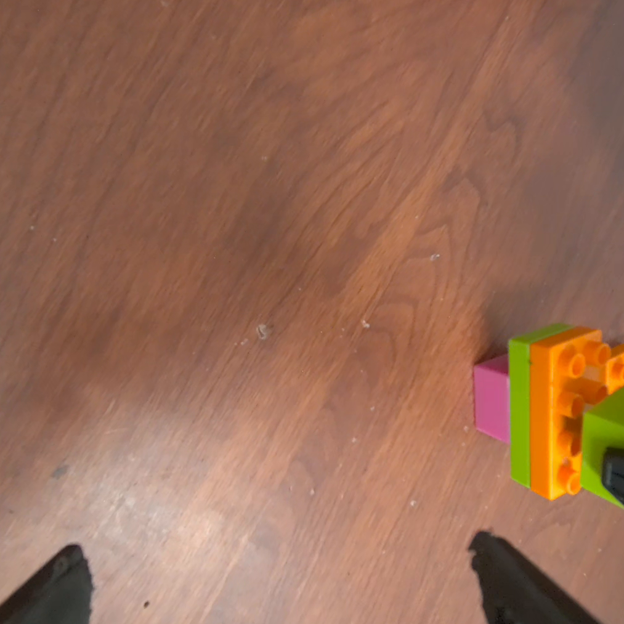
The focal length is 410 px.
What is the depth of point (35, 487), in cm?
12.9
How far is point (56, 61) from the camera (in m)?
0.116
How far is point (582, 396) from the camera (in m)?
0.168
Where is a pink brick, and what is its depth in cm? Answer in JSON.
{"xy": [490, 402], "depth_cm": 19.5}
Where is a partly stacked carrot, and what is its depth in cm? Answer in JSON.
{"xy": [544, 411], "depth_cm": 16.9}
